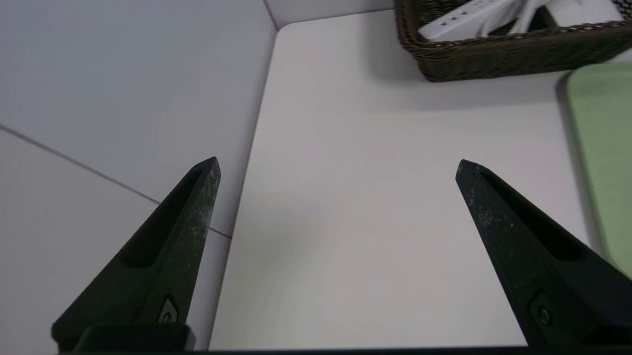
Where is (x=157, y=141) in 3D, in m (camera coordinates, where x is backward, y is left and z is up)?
(-0.330, 0.164, 0.040)

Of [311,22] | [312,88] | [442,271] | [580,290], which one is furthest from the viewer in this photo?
[311,22]

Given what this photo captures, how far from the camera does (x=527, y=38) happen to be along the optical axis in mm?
333

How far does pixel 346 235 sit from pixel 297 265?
2.85 inches

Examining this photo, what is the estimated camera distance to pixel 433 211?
15.09 inches

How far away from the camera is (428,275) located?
0.35m

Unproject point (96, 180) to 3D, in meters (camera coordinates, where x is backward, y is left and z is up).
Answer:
(-0.264, 0.184, -0.001)

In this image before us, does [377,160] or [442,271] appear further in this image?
[377,160]

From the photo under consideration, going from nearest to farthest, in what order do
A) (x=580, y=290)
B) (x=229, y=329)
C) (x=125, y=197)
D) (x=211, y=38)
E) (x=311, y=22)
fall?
(x=580, y=290) → (x=125, y=197) → (x=229, y=329) → (x=211, y=38) → (x=311, y=22)

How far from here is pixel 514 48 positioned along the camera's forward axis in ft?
1.12

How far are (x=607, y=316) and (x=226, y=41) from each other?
489 mm

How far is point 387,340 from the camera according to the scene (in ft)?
1.11

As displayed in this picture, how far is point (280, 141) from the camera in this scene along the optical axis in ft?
1.60

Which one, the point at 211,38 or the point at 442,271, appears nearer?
the point at 442,271

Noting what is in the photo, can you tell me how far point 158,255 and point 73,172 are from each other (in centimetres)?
22.9

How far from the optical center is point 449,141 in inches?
16.36

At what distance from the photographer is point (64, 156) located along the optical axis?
0.788 ft

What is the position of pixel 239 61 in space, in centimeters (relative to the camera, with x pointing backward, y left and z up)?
(-48.8, 11.6, 18.2)

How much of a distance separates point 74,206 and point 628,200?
0.53 m

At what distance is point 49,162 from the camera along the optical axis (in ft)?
0.76

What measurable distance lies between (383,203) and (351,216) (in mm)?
43

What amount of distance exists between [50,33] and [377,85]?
0.39 metres

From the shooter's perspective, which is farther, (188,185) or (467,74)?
(467,74)
